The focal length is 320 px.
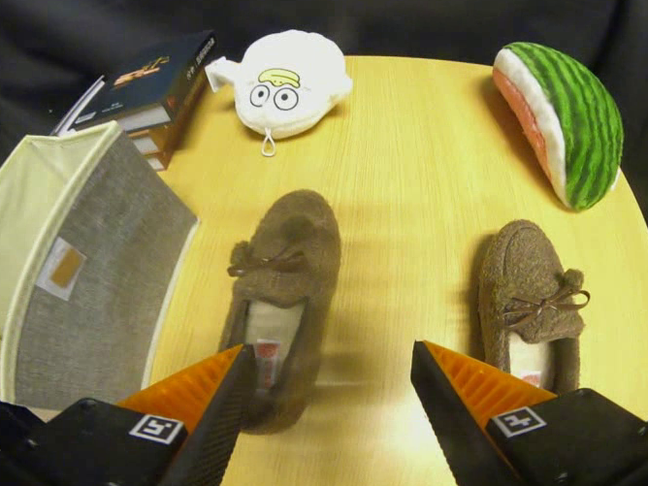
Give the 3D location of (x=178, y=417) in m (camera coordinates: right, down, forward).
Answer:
(-0.047, 0.065, 0.080)

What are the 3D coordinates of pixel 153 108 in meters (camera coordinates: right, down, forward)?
(-0.202, -0.176, 0.302)

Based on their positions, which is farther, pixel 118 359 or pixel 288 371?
pixel 118 359

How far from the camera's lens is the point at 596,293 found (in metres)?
0.236

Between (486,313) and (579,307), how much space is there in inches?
3.19

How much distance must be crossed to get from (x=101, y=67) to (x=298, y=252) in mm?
847

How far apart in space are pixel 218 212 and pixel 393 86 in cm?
35.8

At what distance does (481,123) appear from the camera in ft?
1.255

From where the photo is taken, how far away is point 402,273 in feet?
0.956

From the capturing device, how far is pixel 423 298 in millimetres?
275

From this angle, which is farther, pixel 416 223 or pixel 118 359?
pixel 416 223

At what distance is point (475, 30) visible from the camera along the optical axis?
0.504 m

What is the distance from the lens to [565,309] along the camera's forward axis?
0.185 metres

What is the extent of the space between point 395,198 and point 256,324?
0.218 metres

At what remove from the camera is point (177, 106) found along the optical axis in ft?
1.113

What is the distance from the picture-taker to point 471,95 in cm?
42.0

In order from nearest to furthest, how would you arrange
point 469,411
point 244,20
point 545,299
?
point 469,411
point 545,299
point 244,20

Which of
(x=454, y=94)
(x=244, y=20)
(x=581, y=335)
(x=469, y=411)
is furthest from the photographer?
(x=244, y=20)

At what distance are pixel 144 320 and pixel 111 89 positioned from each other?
0.394m

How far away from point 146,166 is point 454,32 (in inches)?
27.66

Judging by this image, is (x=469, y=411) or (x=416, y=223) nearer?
(x=469, y=411)

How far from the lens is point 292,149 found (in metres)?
0.396

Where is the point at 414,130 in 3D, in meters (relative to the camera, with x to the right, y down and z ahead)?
(0.121, -0.172, 0.390)
